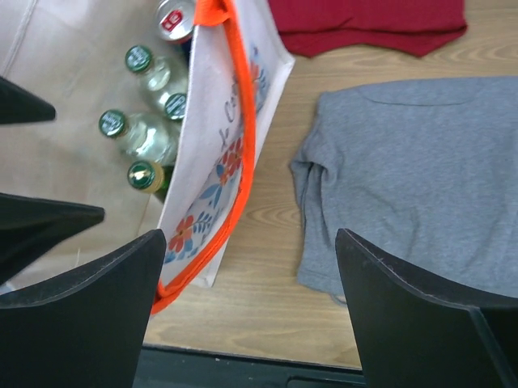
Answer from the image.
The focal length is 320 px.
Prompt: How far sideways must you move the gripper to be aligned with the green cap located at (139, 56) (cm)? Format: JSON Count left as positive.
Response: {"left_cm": 10.6}

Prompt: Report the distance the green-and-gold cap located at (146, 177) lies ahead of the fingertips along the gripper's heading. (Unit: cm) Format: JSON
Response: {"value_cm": 10.1}

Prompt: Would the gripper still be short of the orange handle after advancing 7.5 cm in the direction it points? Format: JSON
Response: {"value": true}

